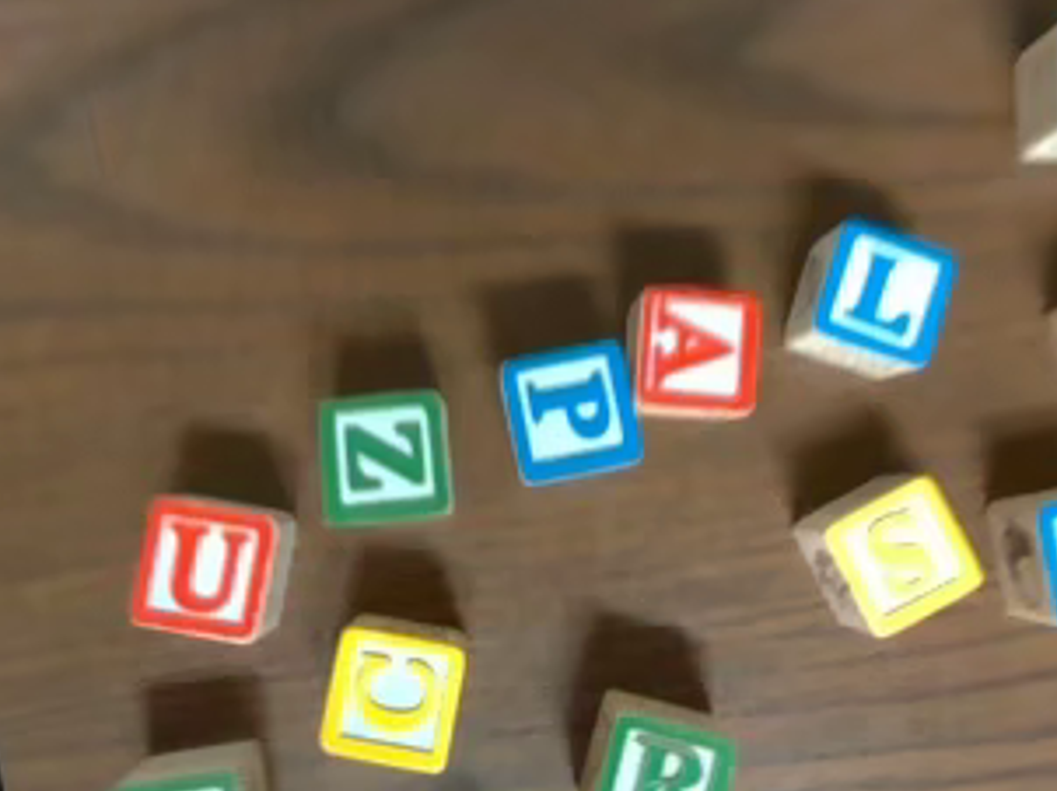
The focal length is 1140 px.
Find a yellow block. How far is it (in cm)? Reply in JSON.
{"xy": [901, 551], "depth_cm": 27.7}
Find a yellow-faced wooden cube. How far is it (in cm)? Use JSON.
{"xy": [404, 659], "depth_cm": 26.9}
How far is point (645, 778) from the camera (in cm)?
26.9
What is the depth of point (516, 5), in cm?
31.9
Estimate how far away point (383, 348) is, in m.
0.31
